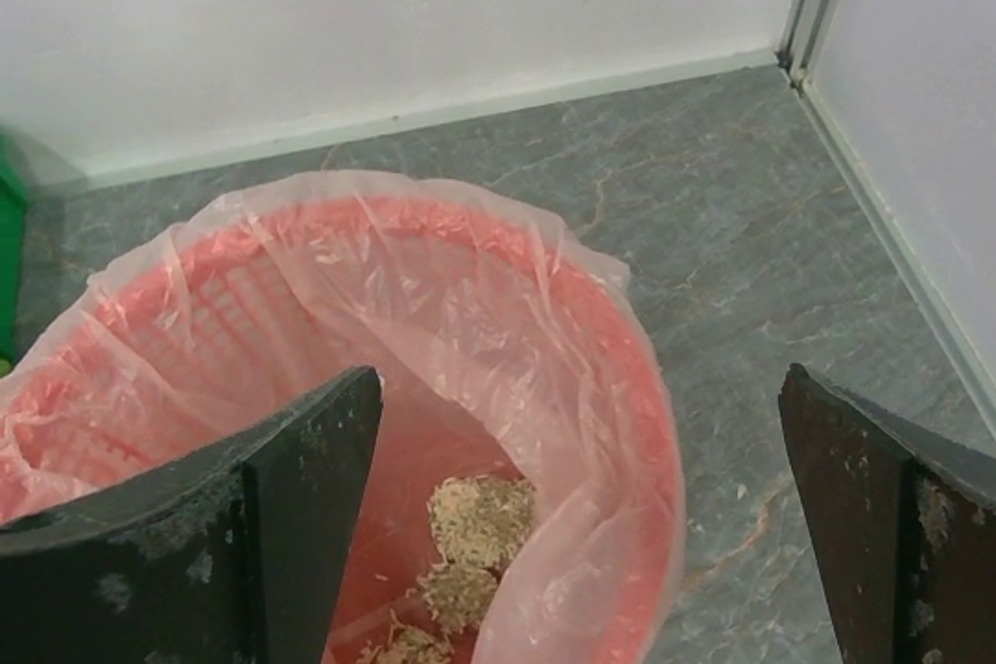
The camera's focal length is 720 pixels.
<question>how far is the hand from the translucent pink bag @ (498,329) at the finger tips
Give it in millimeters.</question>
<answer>191 millimeters.</answer>
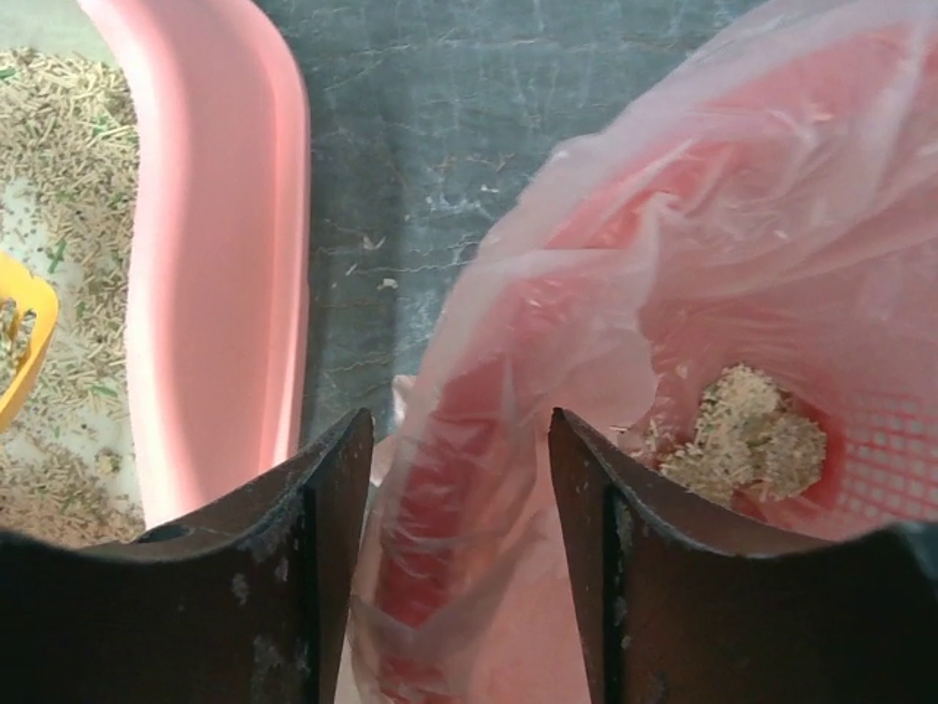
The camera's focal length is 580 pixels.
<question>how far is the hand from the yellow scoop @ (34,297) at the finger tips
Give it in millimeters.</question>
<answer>173 millimeters.</answer>
